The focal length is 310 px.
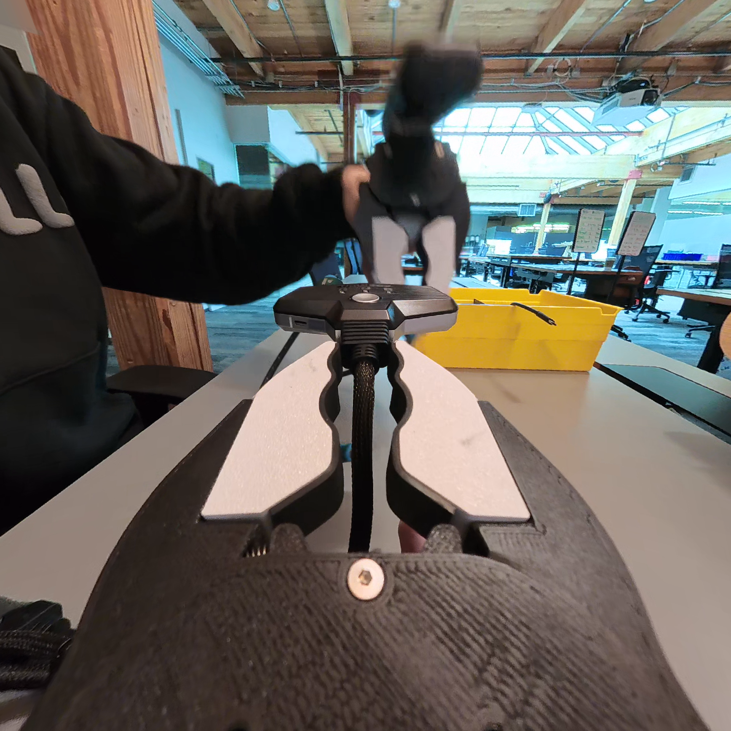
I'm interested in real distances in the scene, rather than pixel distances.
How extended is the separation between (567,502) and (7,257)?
16.07 inches

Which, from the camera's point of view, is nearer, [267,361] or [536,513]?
[536,513]

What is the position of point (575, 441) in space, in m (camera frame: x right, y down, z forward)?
(0.209, 0.075, 0.305)

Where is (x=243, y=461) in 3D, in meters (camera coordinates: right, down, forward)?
(-0.029, 0.023, 0.074)

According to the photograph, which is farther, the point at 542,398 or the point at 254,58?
the point at 254,58

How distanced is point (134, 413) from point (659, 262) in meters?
6.247

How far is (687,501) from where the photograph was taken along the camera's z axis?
0.232 metres

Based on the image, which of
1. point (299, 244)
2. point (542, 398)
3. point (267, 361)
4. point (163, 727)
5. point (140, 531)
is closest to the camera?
point (163, 727)

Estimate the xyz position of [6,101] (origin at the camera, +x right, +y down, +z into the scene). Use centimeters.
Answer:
(-31.6, -23.2, 27.0)

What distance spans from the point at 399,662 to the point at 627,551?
0.232m

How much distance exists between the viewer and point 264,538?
6.4 cm

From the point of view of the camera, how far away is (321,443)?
79 millimetres

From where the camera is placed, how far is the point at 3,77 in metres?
0.275

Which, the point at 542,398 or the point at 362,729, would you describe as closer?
the point at 362,729

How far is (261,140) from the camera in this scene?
15.482 ft

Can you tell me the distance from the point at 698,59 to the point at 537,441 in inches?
269.83

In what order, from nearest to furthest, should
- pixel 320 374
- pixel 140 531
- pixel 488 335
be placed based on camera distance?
pixel 140 531, pixel 320 374, pixel 488 335

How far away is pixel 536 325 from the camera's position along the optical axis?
44.7 centimetres

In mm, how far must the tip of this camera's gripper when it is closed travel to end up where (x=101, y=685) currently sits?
121

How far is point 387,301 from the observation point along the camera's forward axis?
6.32 inches

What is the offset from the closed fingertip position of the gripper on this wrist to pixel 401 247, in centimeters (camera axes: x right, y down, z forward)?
(2.9, -8.7, 10.3)

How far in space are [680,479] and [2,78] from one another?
68.3 cm

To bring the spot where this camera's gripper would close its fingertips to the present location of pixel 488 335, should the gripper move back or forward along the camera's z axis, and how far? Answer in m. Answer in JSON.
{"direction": "forward", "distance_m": 0.311}

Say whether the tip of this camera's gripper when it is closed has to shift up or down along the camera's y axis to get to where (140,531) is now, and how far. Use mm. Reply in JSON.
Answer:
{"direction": "down", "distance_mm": 41}

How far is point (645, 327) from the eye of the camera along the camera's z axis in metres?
4.069

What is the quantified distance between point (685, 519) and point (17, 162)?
60.6 cm

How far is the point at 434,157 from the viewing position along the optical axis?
239 millimetres
